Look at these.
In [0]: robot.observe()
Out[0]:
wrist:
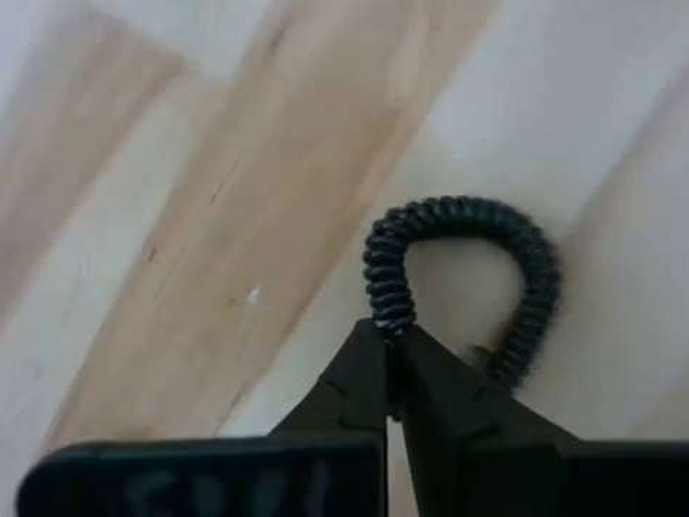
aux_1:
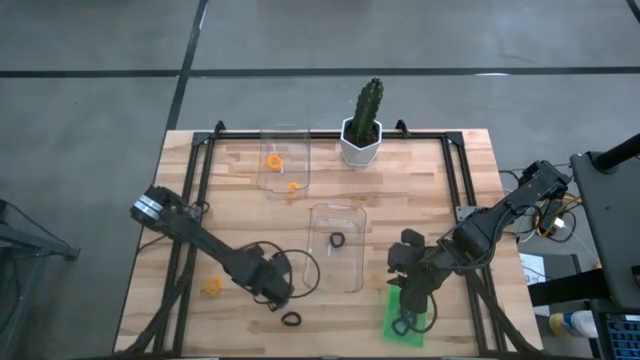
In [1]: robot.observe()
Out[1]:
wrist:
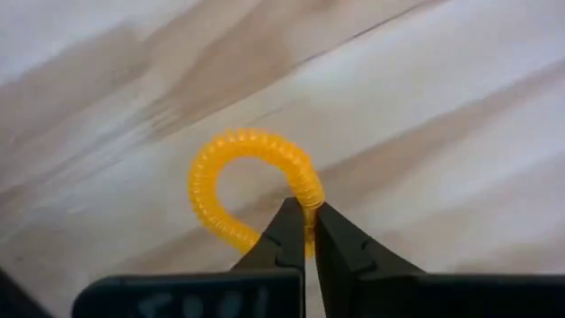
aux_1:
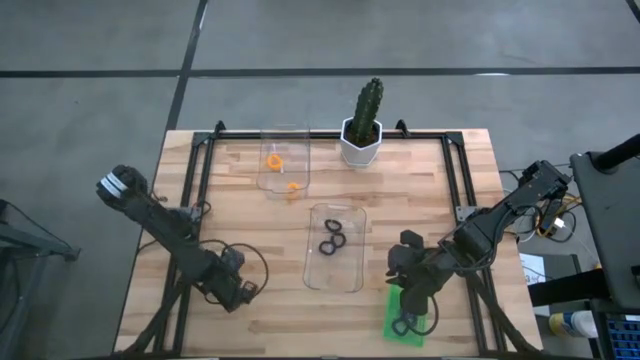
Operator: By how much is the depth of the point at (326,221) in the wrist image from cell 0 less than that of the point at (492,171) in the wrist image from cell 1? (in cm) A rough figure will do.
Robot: 2 cm
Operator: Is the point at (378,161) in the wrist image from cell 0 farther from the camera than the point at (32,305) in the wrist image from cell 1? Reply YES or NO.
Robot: NO
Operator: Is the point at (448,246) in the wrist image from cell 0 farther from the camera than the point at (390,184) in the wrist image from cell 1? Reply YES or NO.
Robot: NO
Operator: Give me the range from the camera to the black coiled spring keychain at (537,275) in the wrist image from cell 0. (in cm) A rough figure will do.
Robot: 11 cm
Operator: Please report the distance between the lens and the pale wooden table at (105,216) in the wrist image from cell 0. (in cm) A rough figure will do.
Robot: 12 cm
